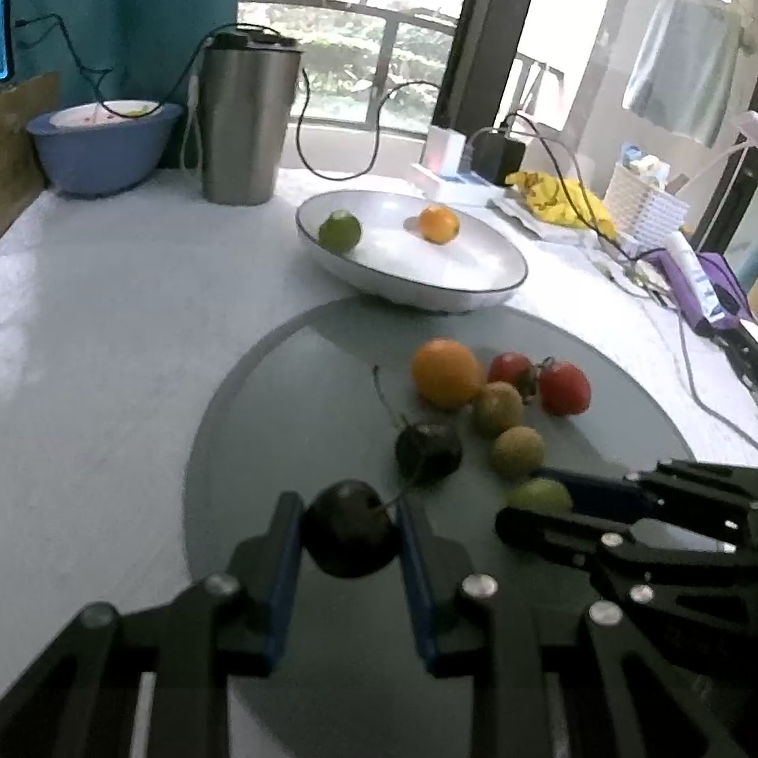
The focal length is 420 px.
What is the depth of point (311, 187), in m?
0.41
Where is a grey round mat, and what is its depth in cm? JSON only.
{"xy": [282, 406], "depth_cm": 19.4}
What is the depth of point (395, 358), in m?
0.23
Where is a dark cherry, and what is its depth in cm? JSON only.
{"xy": [350, 537], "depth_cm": 10.6}
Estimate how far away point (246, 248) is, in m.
0.29
